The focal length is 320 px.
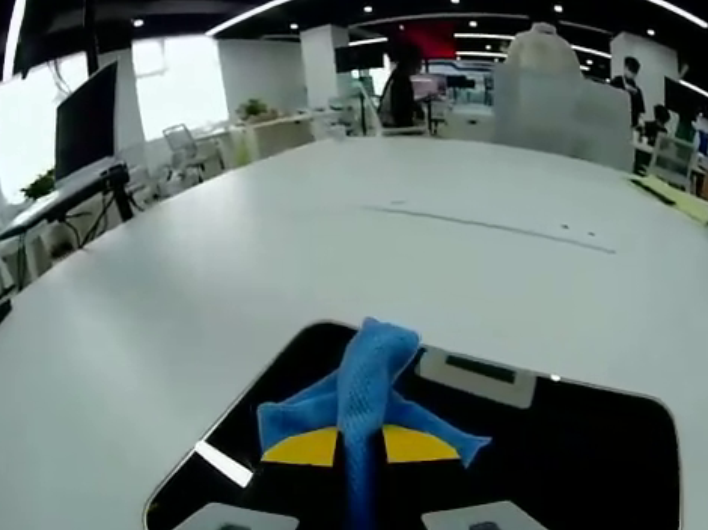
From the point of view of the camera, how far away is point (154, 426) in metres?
0.132

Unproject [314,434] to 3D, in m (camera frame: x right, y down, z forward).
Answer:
(-0.013, 0.056, 0.095)

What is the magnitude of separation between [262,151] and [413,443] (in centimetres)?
385.2

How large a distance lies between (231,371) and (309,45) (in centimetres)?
675.0

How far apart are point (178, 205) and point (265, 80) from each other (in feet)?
19.979

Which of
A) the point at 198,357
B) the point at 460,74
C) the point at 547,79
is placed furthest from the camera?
the point at 460,74

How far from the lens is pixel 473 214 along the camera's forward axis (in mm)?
342

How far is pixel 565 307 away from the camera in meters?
0.190

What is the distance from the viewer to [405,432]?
3.60 inches

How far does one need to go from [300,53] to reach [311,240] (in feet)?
23.845

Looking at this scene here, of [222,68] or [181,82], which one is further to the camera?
[222,68]

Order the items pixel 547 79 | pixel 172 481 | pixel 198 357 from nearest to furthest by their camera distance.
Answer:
pixel 172 481, pixel 198 357, pixel 547 79

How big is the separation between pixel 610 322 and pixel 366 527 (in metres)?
0.209

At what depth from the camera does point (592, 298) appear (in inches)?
7.66

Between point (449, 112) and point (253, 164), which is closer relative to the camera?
point (253, 164)

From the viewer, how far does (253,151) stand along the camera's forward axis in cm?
349.9

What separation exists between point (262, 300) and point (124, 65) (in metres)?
5.259

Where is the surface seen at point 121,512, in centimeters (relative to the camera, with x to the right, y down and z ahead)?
(-11.0, 11.5, 8.4)

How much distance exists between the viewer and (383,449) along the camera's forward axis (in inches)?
3.27

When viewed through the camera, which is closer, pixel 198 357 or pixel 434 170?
pixel 198 357

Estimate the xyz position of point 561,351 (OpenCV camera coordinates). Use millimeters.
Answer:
(125, 49, 157)

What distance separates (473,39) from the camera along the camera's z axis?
17.427 feet

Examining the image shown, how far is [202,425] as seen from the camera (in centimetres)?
13.5
